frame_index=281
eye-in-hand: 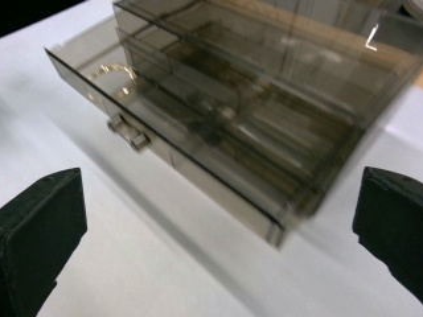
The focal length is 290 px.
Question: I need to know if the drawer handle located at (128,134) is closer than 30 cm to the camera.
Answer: yes

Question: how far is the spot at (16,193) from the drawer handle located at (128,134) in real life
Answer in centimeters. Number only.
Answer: 15.4

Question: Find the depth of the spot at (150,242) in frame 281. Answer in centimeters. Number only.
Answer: 22.7

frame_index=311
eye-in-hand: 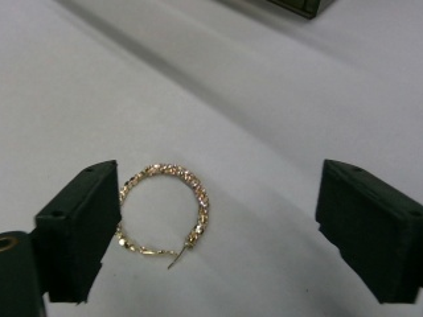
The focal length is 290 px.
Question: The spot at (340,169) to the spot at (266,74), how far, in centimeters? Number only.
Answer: 9.3

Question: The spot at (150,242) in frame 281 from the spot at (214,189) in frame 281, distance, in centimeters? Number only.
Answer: 9.9

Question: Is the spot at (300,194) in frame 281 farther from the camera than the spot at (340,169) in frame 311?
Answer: yes

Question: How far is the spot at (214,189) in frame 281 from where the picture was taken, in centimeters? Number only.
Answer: 15.8

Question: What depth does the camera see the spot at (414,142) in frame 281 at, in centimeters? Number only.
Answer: 29.0

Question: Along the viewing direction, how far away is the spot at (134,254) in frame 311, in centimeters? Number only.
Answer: 12.2

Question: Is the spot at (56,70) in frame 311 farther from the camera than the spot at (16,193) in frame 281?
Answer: no

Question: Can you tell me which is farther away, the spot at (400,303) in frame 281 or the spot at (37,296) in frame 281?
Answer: spot at (400,303) in frame 281

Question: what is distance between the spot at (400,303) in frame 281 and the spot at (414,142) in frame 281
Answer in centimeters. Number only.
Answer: 16.0

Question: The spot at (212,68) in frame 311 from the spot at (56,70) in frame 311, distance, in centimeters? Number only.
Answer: 10.0

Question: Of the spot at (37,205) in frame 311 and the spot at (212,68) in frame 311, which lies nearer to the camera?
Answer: spot at (37,205) in frame 311

